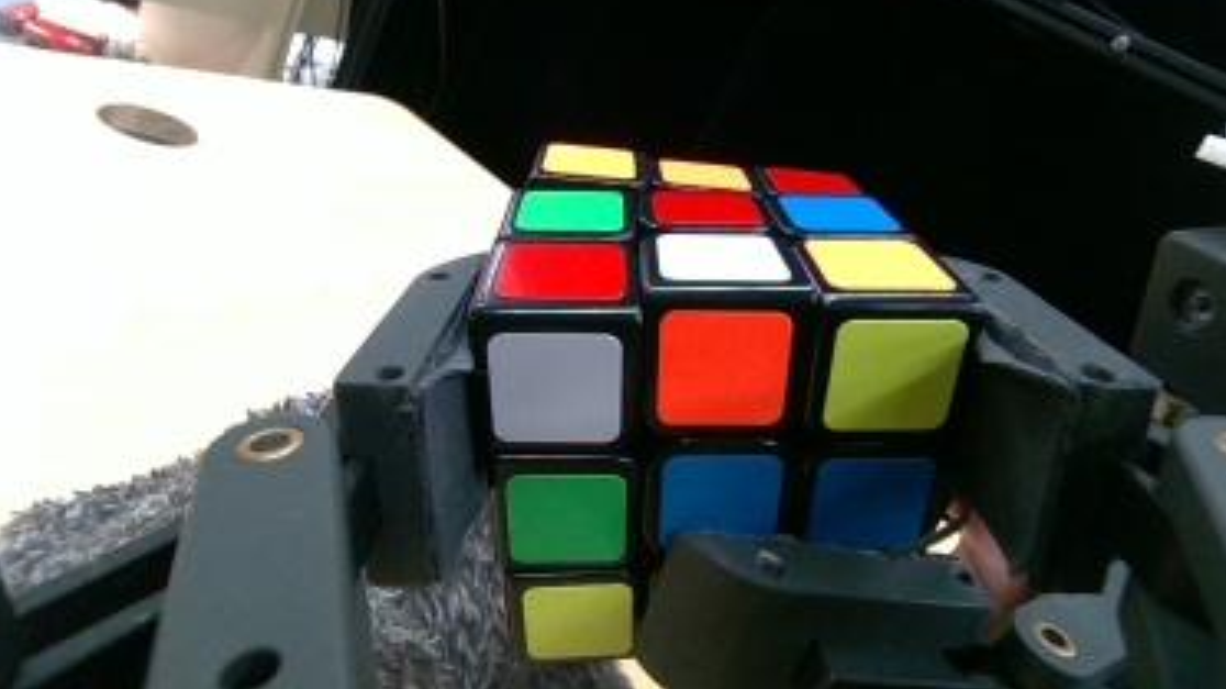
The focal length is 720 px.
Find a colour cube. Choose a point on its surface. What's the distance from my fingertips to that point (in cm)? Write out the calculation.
Where the fingertips would meet: pixel (695, 309), depth ≈ 11.2 cm
Colour cube: pixel (723, 324), depth ≈ 8.0 cm
Ahead = object depth − fingertip depth = 8.0 − 11.2 = -3.2 cm
Right of the fingertips ≈ 0.0 cm
Down from the fingertips ≈ 0.1 cm
Distance = √(ahead² + right² + down²) = √((-3.2)² + 0.0² + 0.1²) = 3.2 cm
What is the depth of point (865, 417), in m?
0.08
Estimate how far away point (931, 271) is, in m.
0.09
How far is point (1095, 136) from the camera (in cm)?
99.1
